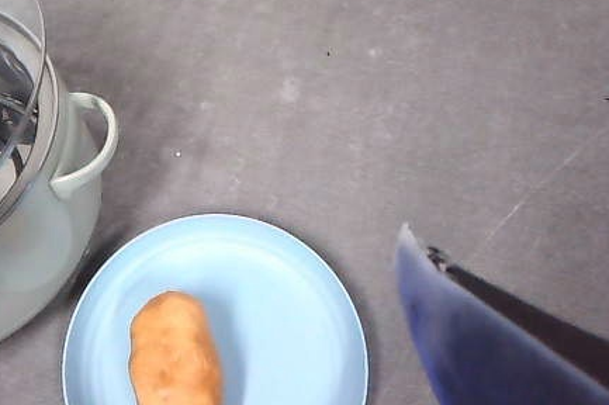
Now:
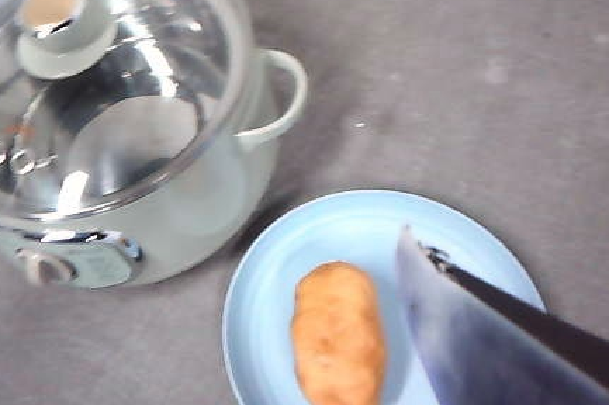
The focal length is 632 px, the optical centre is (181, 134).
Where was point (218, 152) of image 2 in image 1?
[39, 198]
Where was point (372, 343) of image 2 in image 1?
[206, 366]
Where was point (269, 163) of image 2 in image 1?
[94, 204]
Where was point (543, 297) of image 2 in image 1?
[349, 290]
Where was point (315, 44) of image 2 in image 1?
[129, 80]
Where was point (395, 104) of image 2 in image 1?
[208, 131]
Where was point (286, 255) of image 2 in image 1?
[120, 293]
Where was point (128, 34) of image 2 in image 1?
out of view
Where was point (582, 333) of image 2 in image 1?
on the gripper
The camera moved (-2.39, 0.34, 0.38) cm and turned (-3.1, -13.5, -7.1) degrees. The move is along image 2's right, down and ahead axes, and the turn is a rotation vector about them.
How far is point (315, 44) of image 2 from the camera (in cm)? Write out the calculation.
In image 1: (129, 80)
Lens distortion: small
Without the rotation = (129, 80) rotated by (3.1, 13.5, 7.1) degrees = (288, 48)
Parallax in x = 288 - 315 = -27 px
Pixels from centre = 288 - 181 = 107 px
Depth = (focal length · move right - pixels from centre · move ahead) / parallax = (632 · (-2.39) - 107 · 0.38) / (-27) = (-1510.48 - 40.66) / (-27) = -1551.14 / (-27) = 57.4 cm
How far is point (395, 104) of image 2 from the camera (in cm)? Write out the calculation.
In image 1: (208, 131)
Lens distortion: small
Without the rotation = (208, 131) rotated by (3.1, 13.5, 7.1) degrees = (364, 109)
Parallax in x = 364 - 395 = -31 px
Pixels from centre = 364 - 181 = 183 px
Depth = (focal length · move right - pixels from centre · move ahead) / parallax = (632 · (-2.39) - 183 · 0.38) / (-31) = (-1510.48 - 69.54) / (-31) = -1580.02 / (-31) = 51.0 cm
